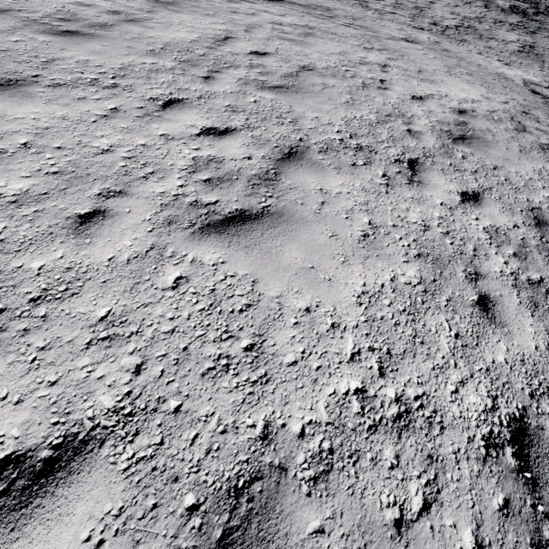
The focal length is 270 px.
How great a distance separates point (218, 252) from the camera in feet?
8.66

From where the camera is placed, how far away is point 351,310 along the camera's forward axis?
2533mm

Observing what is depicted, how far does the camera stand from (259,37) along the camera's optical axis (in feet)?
25.0

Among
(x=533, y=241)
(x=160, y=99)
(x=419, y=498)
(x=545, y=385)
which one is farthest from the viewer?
(x=160, y=99)

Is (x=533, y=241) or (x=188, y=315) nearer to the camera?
(x=188, y=315)

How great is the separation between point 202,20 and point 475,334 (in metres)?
9.85

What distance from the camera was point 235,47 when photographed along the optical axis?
6574 millimetres

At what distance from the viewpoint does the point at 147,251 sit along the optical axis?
2492 mm

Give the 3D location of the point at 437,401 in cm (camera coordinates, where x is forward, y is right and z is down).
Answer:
(216, 129, 100)

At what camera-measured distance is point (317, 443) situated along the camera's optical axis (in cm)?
181

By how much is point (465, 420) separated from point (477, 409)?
17 cm

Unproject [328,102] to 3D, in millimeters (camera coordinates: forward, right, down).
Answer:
(5605, 1095, -3512)

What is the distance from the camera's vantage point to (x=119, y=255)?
241cm

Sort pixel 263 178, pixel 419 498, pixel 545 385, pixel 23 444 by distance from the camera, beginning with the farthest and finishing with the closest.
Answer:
pixel 263 178 → pixel 545 385 → pixel 419 498 → pixel 23 444

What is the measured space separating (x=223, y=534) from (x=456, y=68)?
55.7 feet

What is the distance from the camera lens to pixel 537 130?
7.76 meters

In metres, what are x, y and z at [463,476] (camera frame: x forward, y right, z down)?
(1.87, 1.29, 1.38)

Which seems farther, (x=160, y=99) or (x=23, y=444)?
(x=160, y=99)

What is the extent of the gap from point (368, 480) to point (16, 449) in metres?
2.05

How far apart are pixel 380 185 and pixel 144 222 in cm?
325

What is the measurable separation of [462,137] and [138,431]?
7.59m

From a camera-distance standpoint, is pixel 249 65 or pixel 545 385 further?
pixel 249 65

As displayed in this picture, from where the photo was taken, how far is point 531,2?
3334cm
